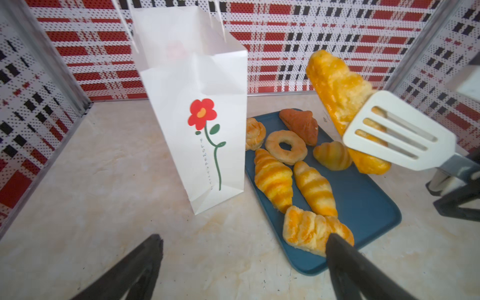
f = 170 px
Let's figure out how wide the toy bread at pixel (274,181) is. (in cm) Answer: Close to 7.2 centimeters.
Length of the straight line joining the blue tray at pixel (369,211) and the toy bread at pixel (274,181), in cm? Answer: Close to 21.1 centimeters.
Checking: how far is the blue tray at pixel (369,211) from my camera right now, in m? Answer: Roughly 0.354 meters.
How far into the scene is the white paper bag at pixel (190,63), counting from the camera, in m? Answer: That's 0.163 meters.
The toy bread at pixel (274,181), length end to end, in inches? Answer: Roughly 4.5 inches at its longest.
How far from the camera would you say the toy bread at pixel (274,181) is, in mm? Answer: That's 338 millimeters.
